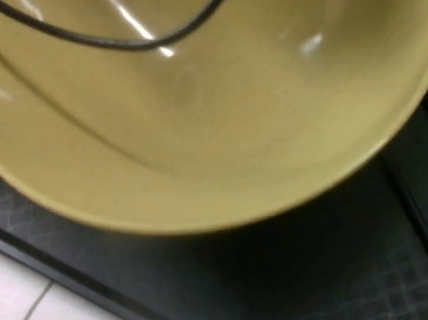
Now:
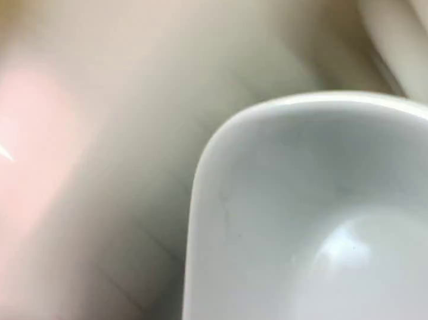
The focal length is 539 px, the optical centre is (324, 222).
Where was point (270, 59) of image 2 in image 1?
out of view
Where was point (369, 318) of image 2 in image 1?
out of view
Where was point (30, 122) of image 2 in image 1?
out of view
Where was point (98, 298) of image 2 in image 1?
out of view
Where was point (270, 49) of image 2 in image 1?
out of view
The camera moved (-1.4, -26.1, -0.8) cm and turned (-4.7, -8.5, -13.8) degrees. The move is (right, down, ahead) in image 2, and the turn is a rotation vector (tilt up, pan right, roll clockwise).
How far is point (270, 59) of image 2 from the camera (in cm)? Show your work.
In image 1: out of view, so can't triangulate
Depth ≈ 36.4 cm
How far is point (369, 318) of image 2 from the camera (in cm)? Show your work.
In image 1: out of view, so can't triangulate
Depth ≈ 17.0 cm
